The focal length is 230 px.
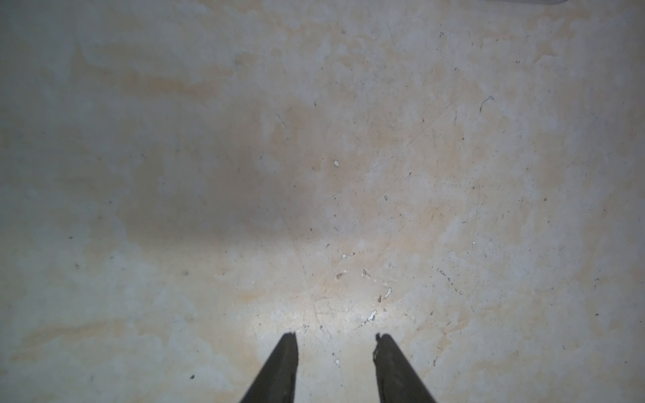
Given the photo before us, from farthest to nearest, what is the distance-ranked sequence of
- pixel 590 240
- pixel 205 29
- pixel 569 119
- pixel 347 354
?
pixel 590 240 > pixel 569 119 > pixel 347 354 > pixel 205 29

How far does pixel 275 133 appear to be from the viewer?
0.15 metres

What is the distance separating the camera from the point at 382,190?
167 mm

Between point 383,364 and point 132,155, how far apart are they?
162 millimetres

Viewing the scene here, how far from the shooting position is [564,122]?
0.20 meters

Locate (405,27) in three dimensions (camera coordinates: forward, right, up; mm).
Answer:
(158, 57, 117)

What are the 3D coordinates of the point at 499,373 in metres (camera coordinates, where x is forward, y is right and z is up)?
(0.211, 0.163, -0.147)

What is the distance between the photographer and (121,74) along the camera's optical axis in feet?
0.41

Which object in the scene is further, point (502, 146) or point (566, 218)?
point (566, 218)

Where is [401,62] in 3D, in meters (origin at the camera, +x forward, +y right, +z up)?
(0.160, 0.054, 0.095)

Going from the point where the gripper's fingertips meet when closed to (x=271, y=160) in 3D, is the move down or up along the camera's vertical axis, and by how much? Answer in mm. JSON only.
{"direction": "up", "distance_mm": 78}

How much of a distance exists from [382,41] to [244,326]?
0.680 ft

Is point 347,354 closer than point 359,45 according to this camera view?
No

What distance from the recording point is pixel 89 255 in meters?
0.13

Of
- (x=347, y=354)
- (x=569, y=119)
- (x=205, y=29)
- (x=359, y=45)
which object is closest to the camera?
(x=205, y=29)

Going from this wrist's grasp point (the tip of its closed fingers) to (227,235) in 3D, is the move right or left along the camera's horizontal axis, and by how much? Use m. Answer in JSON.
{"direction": "left", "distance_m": 0.063}

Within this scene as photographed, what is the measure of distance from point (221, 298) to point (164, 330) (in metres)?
0.04

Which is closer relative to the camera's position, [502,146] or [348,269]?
[348,269]

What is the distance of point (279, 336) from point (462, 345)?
160 millimetres

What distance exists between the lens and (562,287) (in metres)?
0.22

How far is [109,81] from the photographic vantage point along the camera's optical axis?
0.410 feet

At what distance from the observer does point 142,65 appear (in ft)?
0.42

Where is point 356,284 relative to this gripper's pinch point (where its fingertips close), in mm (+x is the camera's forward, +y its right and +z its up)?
(74, 23, -5)

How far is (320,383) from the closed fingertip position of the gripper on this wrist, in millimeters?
107

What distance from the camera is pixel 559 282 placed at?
21.7 cm

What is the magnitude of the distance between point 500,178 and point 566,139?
0.08 metres

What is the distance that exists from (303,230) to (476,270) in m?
0.15
